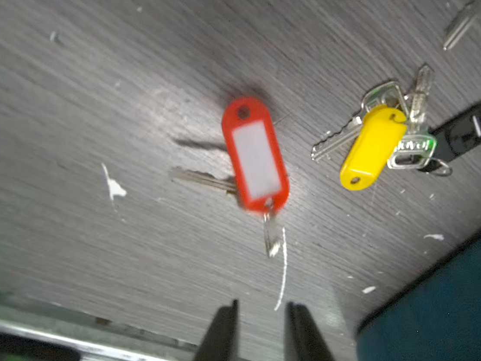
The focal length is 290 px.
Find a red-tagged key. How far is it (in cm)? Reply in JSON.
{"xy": [262, 182], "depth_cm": 12.3}
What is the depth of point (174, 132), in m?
0.138
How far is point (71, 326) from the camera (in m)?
0.194
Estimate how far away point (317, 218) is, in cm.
17.7
